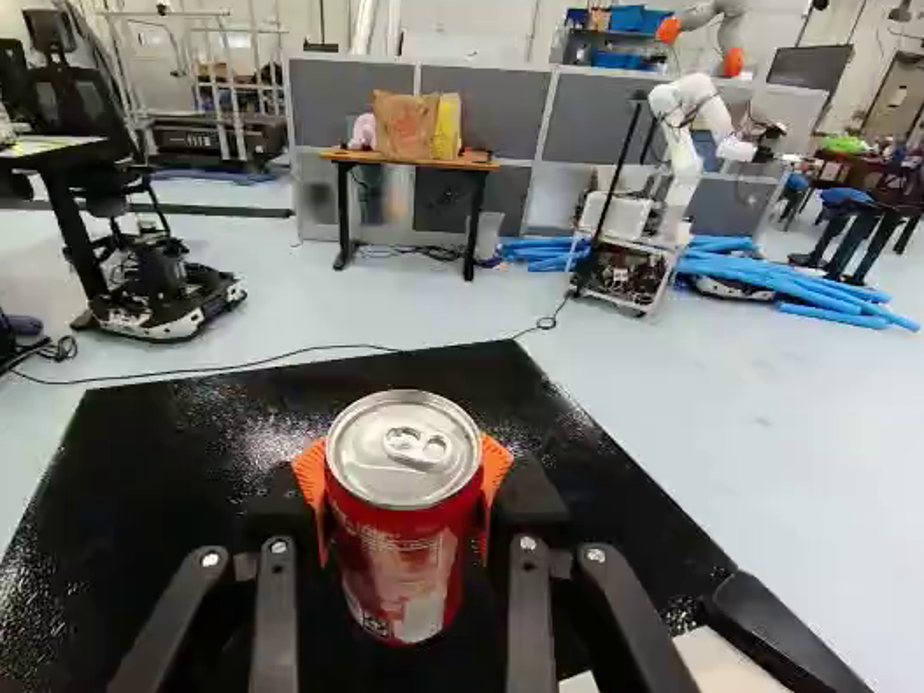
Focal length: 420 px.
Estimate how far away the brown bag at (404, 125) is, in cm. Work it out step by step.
Physical size ≈ 30.9 cm
Opposite edges: (378, 123), (434, 128)
Size in pixels = √((434 - 378)² + (128 - 123)²) = 56 px
Distance = focal length · physical size / size in pixels = 420 · 30.9 / 56 = 231.8 cm
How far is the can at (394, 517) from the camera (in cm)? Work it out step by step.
Physical size ≈ 4.6 cm
Opposite edges: (335, 517), (472, 517)
Size in pixels = 472 - 335 = 137 px
Distance = focal length · physical size / size in pixels = 420 · 4.6 / 137 = 14.1 cm
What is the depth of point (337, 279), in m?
2.754
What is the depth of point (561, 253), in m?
2.961
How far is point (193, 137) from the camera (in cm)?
497.3
